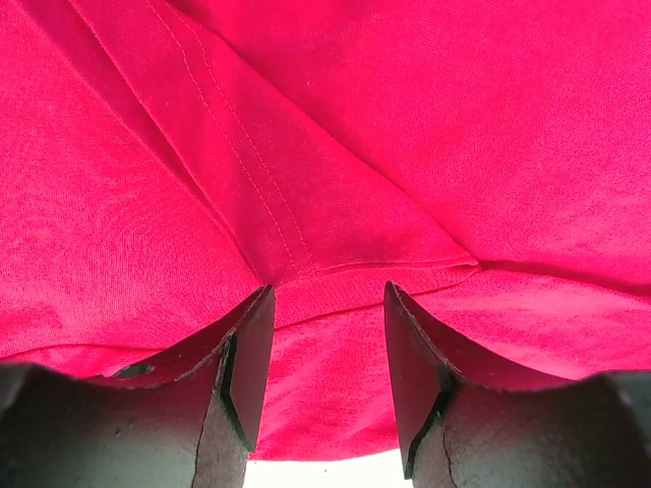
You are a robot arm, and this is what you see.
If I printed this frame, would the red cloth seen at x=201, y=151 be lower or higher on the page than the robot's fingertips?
higher

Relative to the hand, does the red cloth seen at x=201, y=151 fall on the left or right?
left

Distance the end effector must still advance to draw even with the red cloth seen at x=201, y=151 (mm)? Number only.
26

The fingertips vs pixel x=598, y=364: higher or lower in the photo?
higher

